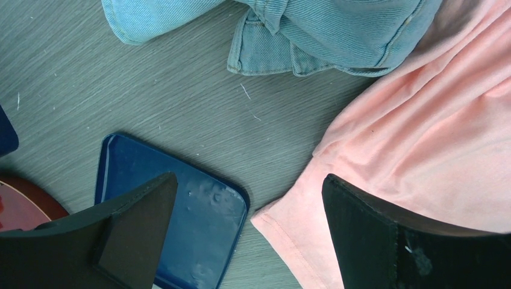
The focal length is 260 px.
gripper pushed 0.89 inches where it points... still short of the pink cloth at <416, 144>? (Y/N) Y
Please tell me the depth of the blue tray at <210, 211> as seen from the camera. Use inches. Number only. 11.4
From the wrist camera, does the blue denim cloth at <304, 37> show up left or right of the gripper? right
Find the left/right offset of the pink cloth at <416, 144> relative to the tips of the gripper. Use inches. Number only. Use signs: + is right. 5.2
